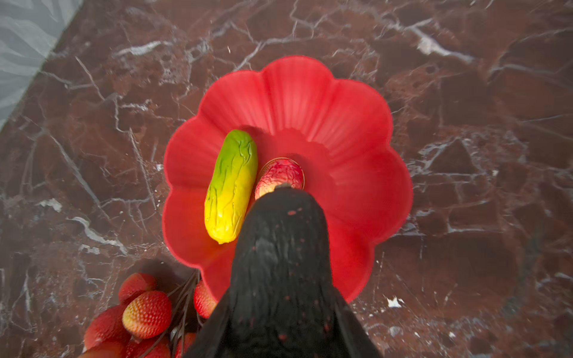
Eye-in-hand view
**Question:** Does the camera see the strawberry located at (280,175) from a shorter distance than the dark avocado located at (279,263)?
1: Yes 2: No
**Answer:** 2

**Question:** What's nearer the camera in this picture, the spot at pixel (302,127) or the green-yellow fruit located at (230,186)?
1: the green-yellow fruit located at (230,186) 2: the spot at pixel (302,127)
**Answer:** 1

**Question:** Is the spot at pixel (502,291) in front of the spot at pixel (272,318), as seen from the camera?
1: No 2: Yes
**Answer:** 1

**Question:** Which of the spot at pixel (163,341) and the spot at pixel (454,82) is the camera farther from?
1: the spot at pixel (163,341) 2: the spot at pixel (454,82)
**Answer:** 2

**Question:** Need depth of the red fruit bowl located at (295,77) from the camera.
1: 8.4 cm 2: 23.7 cm 3: 14.1 cm
**Answer:** 2

**Question:** Give the 3D distance separating the strawberry located at (280,175) and the dark avocado located at (279,263).
1: 14.2 cm 2: 5.2 cm 3: 3.1 cm 4: 8.6 cm
**Answer:** 1

